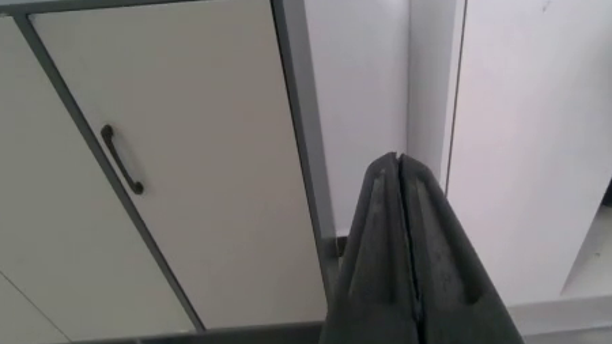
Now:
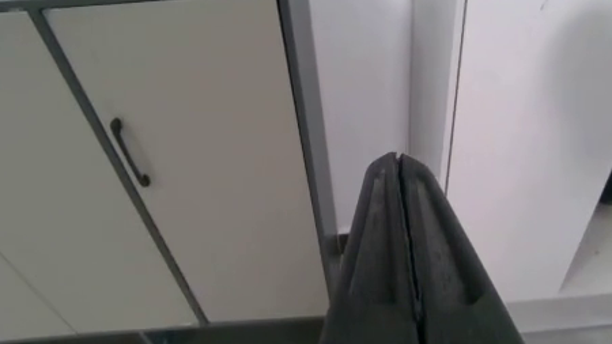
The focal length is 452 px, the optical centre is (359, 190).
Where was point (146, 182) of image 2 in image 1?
[139, 190]
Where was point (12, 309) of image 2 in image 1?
[5, 317]
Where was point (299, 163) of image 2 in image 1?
[296, 169]
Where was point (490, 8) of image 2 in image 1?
[490, 10]
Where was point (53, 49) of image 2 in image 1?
[40, 55]
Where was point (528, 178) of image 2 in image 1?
[529, 182]
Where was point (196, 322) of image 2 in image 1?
[193, 329]
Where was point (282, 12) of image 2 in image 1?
[276, 15]
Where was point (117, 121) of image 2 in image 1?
[108, 128]
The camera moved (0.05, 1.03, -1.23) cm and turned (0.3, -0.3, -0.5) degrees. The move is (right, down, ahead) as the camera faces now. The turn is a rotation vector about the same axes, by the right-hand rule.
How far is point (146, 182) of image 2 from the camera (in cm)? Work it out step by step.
Same point in image 1: (139, 190)
Lens distortion: small
Corrected for the turn = (139, 190) rotated by (-0.3, 0.3, 0.5) degrees = (142, 190)
Shift in y = 190 − 182 = 8 px, too small to triangulate
Estimated depth ≈ 58.7 cm
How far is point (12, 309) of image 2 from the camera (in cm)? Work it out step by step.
Same point in image 1: (5, 317)
Lens distortion: small
Corrected for the turn = (5, 317) rotated by (-0.3, 0.3, 0.5) degrees = (7, 316)
Shift in y = 316 − 309 = 7 px, too small to triangulate
Estimated depth ≈ 78.8 cm
